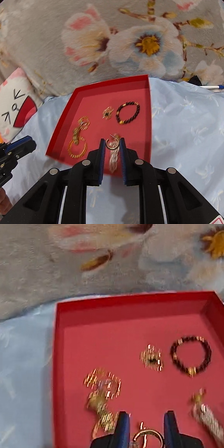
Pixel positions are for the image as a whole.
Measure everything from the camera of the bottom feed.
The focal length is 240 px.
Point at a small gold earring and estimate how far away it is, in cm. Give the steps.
Position in the image: (152, 358)
Endpoints: (143, 350), (163, 367)
Span in the image = sqrt((163 - 143)**2 + (367 - 350)**2) = 26 px
True span ~ 3.7 cm
Depth = focal length * true span / span in the image = 240 * 3.7 / 26 = 34.2 cm
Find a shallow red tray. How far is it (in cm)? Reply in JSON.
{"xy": [76, 352], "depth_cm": 32.3}
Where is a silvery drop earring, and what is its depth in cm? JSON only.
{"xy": [209, 420], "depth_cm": 26.0}
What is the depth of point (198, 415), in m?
0.273
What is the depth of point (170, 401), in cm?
28.6
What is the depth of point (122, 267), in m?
0.368
